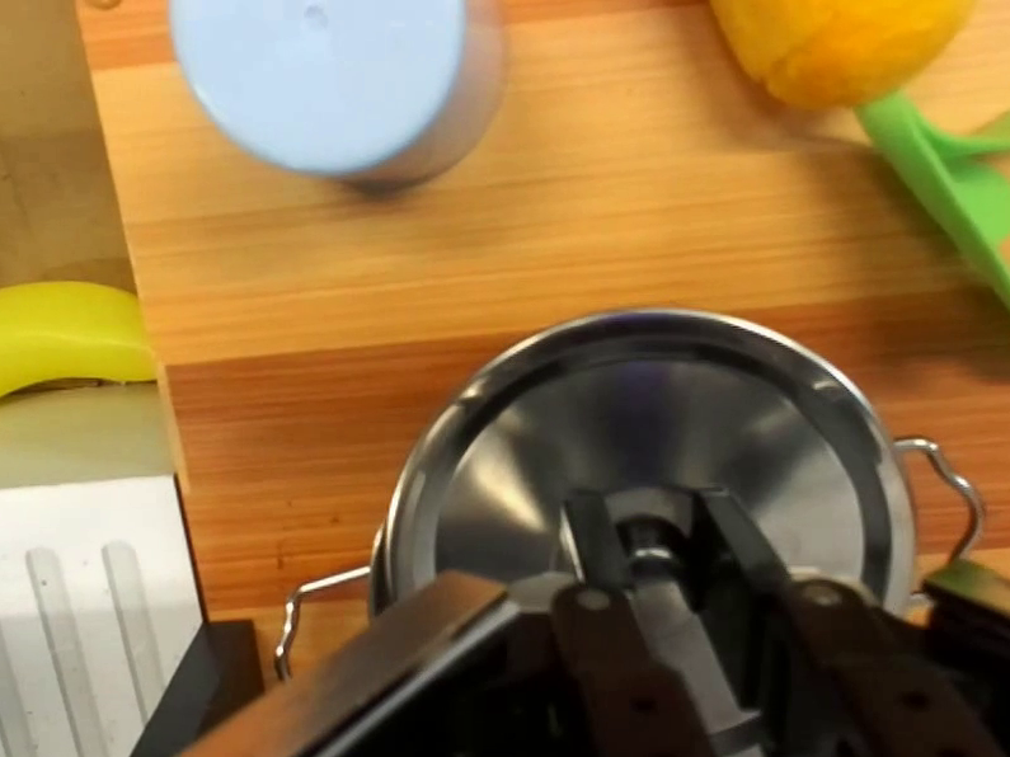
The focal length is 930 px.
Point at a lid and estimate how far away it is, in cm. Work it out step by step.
Location: (639, 404)
Edge pixels: (413, 451), (898, 462)
Size in pixels = √((898 - 413)² + (462 - 451)²) = 485 px
Real size ≈ 8.9 cm
Distance from the camera = focal length × real size / size in pixels = 930 × 8.9 / 485 = 17.1 cm
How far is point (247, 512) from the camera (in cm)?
21.5
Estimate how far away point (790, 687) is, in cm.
11.8
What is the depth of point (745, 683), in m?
0.136
